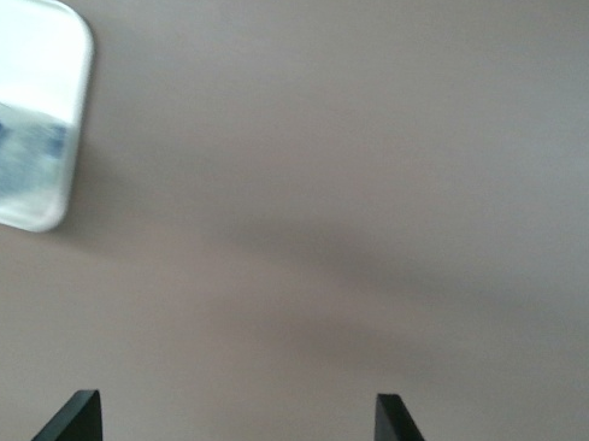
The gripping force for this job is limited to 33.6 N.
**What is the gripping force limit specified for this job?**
33.6 N

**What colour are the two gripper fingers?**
Black or very dark grey.

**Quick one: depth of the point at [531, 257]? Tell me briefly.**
Roughly 49.2 cm.

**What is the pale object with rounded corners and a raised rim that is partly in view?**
It appears to be a shallow tray or container.

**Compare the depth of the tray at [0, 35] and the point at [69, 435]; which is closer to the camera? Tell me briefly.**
Going with the point at [69, 435].

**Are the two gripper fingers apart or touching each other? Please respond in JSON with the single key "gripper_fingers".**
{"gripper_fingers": "apart"}

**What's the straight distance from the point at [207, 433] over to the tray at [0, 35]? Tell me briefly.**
Roughly 46.8 cm in a straight line.

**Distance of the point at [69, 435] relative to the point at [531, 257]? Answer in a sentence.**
The distance is about 48.2 cm.

